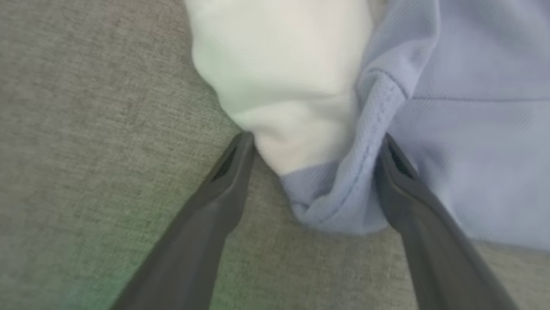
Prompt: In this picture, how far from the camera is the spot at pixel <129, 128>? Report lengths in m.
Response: 0.092 m

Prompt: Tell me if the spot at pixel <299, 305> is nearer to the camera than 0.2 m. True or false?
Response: true

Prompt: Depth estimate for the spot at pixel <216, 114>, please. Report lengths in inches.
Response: 3.7 in

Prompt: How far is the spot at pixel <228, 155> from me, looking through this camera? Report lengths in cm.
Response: 9.0 cm

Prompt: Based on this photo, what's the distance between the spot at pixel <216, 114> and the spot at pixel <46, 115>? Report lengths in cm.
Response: 5.0 cm

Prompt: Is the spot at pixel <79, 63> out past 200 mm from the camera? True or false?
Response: false

